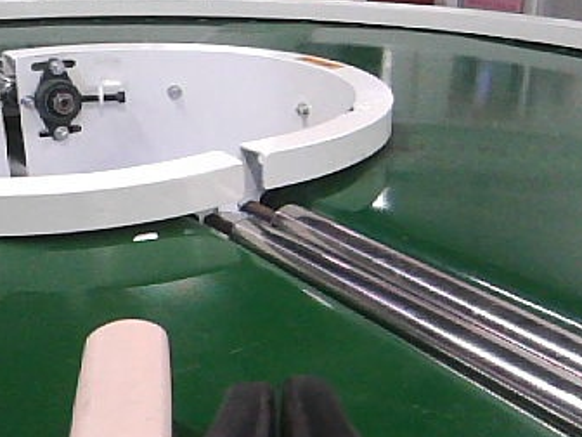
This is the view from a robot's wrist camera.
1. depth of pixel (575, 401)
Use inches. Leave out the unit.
17.2
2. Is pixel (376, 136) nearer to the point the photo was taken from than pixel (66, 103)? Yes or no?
yes
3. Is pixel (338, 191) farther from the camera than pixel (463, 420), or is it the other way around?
pixel (338, 191)
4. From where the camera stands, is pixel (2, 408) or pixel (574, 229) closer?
pixel (2, 408)
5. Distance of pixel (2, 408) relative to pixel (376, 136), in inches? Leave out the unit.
18.7
